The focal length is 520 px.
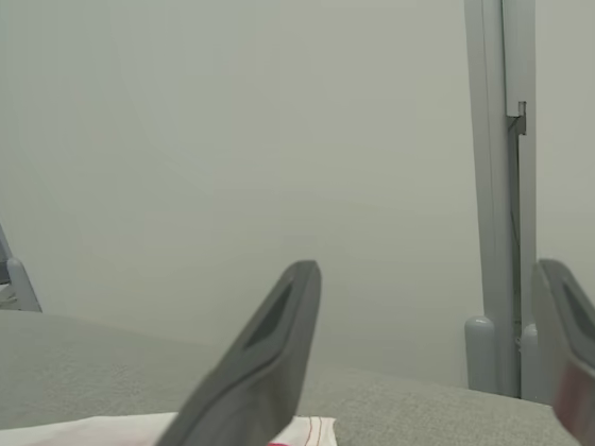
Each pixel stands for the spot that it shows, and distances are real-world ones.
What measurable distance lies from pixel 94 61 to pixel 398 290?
0.570 metres

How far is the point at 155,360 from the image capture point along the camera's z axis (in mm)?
440

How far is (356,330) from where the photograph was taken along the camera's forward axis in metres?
0.759

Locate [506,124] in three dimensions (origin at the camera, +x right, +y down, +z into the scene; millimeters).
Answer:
(225, -109, 540)

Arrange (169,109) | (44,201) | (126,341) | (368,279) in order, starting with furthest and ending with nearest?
(44,201) > (169,109) > (368,279) > (126,341)

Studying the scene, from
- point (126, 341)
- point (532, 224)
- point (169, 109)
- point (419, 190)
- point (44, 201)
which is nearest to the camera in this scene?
point (126, 341)

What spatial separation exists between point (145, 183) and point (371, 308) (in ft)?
1.374

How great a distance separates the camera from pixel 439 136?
581 mm

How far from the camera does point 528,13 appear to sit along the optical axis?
47.9cm

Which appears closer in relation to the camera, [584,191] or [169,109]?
[584,191]

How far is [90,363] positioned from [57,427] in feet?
0.563

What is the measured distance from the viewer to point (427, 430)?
0.980ft

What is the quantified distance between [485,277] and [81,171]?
70.6 centimetres

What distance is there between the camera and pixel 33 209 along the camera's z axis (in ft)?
3.604

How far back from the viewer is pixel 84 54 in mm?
866

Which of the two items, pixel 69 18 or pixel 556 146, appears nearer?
pixel 556 146

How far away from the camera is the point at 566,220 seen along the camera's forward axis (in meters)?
0.523

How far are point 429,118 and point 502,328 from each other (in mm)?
282

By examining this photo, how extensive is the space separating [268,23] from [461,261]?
0.377 meters

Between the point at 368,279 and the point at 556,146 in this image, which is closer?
the point at 556,146

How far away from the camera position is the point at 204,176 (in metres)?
0.817

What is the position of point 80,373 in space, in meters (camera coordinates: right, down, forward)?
(-0.162, 0.114, 0.437)

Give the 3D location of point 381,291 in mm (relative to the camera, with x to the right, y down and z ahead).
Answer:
(112, 94, 708)
